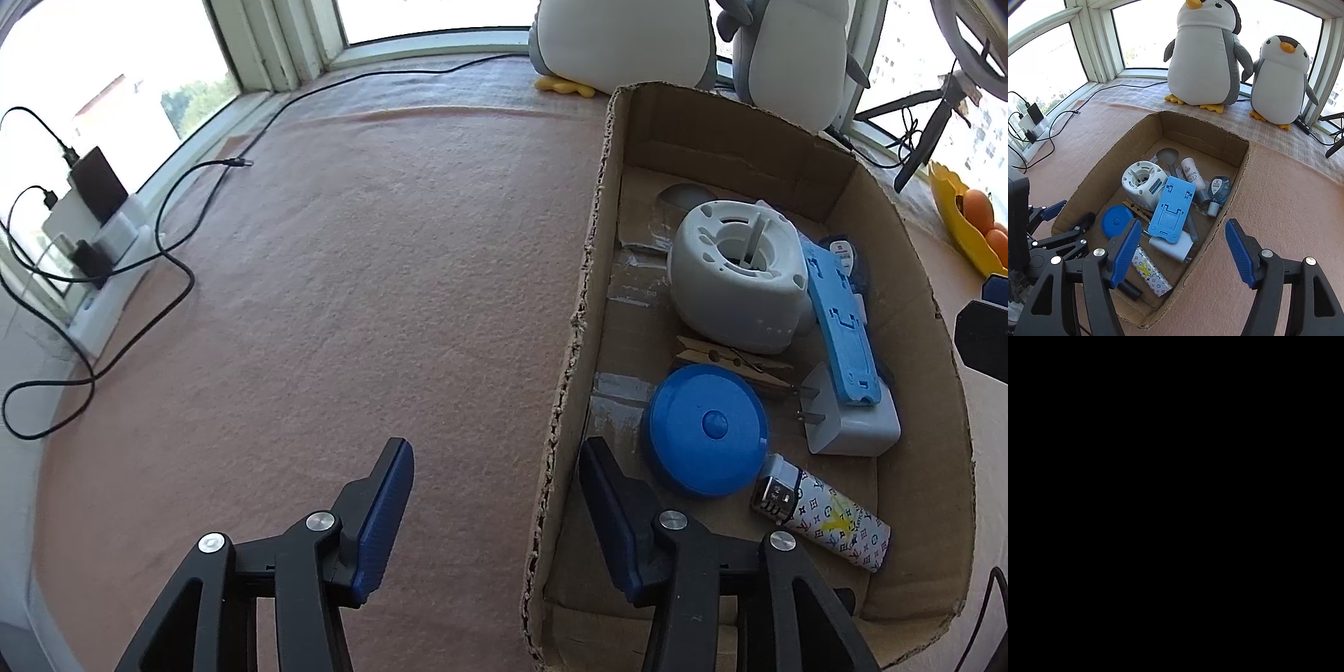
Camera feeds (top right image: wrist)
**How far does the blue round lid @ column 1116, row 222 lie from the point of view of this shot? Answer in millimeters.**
Roughly 196 mm from the viewpoint.

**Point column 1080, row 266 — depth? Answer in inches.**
The depth is 2.4 in.

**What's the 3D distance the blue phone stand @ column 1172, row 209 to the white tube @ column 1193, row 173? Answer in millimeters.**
It's about 63 mm.

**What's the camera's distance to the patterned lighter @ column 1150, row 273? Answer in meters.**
It's 0.156 m away.

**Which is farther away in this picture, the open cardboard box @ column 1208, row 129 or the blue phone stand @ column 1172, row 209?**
The open cardboard box, by depth.

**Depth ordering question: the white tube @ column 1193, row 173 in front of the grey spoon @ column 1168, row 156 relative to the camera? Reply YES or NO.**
YES

